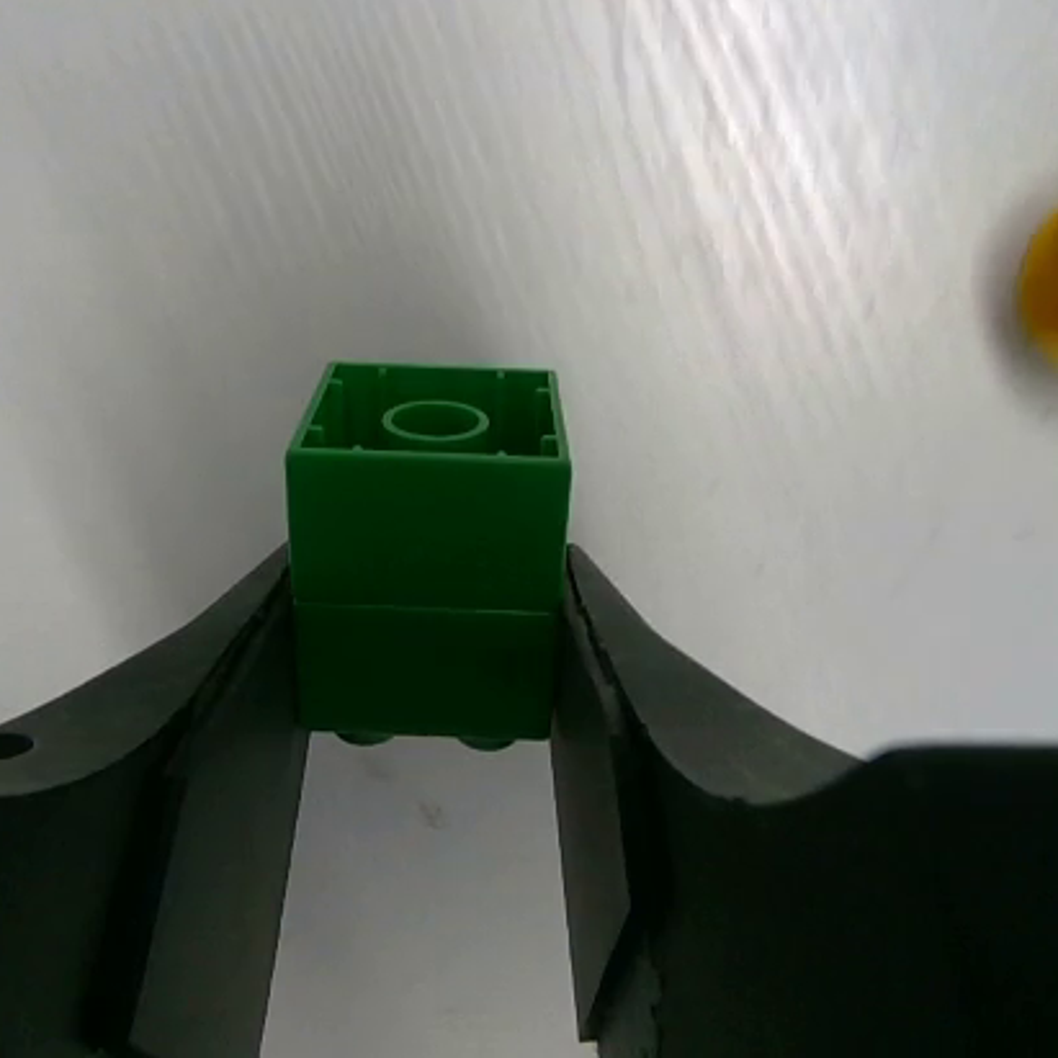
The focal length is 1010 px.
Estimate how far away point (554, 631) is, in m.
0.12
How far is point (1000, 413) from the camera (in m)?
0.18
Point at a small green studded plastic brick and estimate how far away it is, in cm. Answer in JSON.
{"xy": [428, 472], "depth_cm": 11.3}
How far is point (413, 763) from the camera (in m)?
0.21
